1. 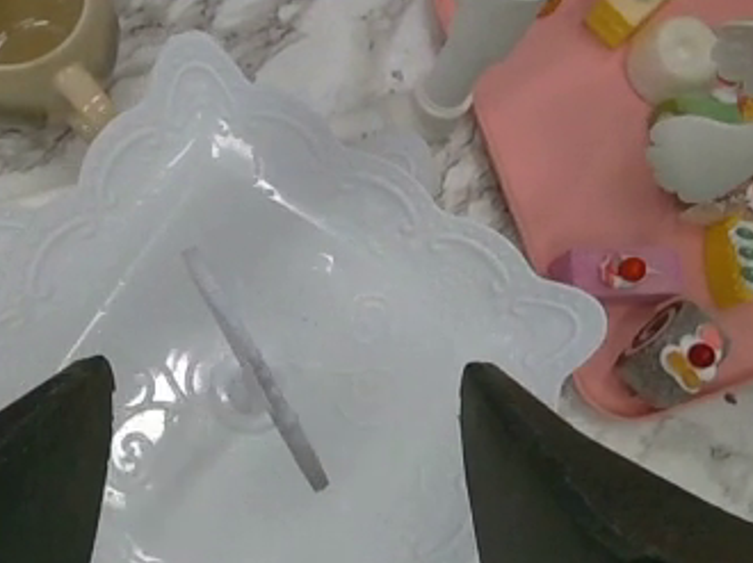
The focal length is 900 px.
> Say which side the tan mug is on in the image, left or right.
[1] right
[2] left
[2]
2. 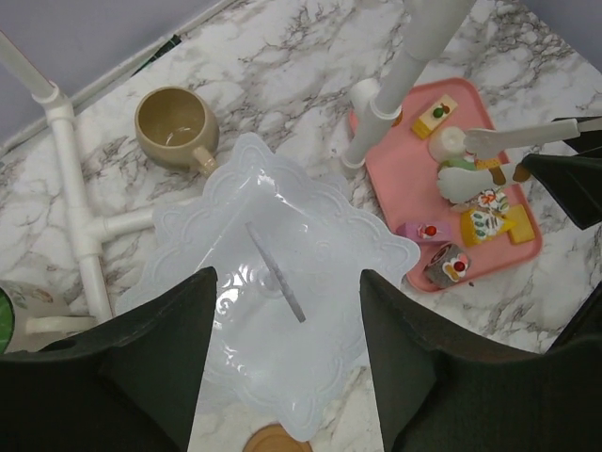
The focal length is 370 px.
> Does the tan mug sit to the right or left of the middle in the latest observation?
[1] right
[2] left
[2]
